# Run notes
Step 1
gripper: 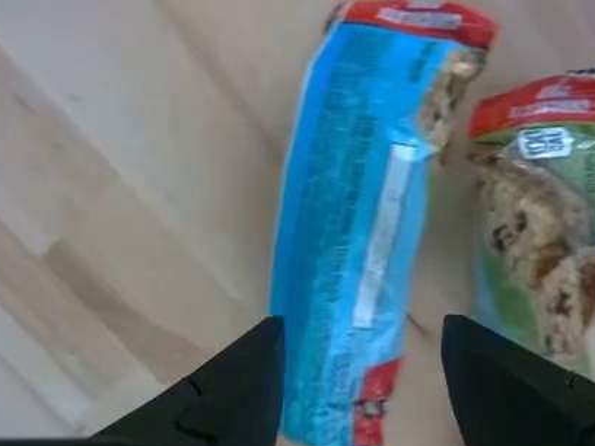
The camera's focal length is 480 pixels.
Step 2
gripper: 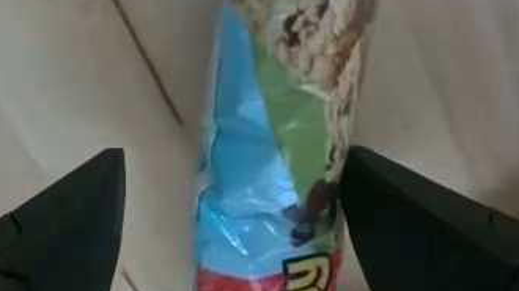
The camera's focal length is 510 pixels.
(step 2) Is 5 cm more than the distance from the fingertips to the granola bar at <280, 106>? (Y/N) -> Y
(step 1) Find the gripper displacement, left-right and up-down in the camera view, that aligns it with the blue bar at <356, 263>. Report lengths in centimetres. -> 0.4 cm left, 1.9 cm up
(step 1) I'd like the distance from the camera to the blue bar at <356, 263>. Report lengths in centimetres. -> 10.3 cm
